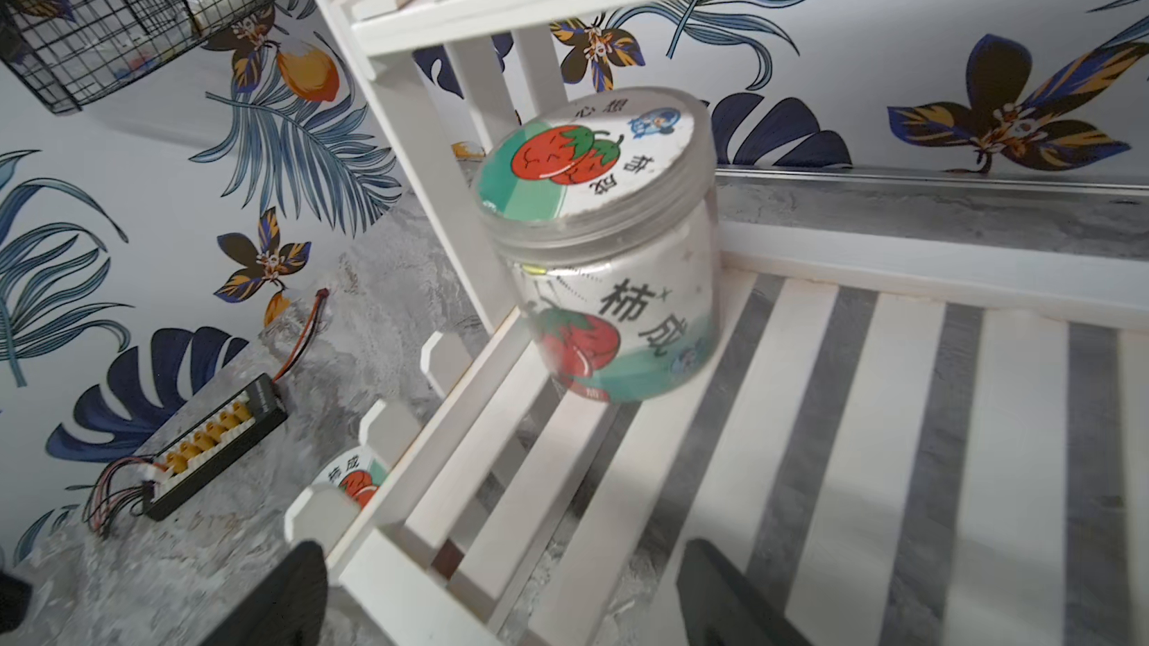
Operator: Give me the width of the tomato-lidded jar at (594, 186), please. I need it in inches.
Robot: 2.7
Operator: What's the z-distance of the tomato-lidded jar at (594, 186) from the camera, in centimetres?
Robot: 14.4
